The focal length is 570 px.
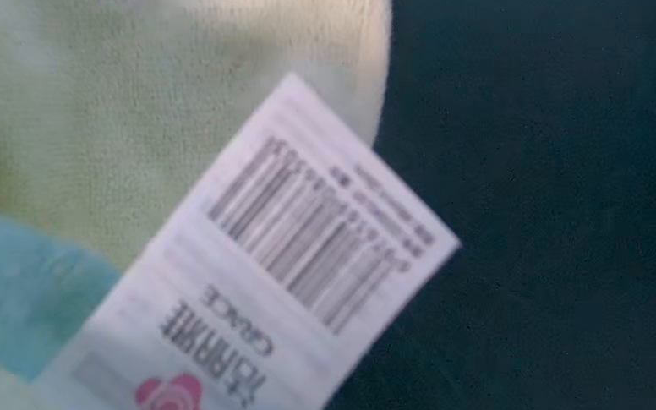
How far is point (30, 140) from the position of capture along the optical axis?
0.116 m

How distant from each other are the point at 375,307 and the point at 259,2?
66 millimetres

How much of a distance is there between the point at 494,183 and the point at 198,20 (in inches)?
2.87

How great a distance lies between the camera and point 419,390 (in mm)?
135

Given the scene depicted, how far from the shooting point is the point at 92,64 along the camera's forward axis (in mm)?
117

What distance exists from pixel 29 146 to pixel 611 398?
0.444 feet

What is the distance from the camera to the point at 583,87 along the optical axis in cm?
13.7

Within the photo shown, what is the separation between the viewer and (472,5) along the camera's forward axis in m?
0.136

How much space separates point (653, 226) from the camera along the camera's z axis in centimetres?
13.8

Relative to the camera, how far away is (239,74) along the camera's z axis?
0.120 metres

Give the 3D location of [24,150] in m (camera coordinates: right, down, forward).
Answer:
(-0.068, -0.012, 0.116)

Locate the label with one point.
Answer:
(262, 305)

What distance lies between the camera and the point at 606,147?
0.451 ft

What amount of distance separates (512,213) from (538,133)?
1.7 cm

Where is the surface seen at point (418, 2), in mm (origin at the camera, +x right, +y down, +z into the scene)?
(19, -43, 135)
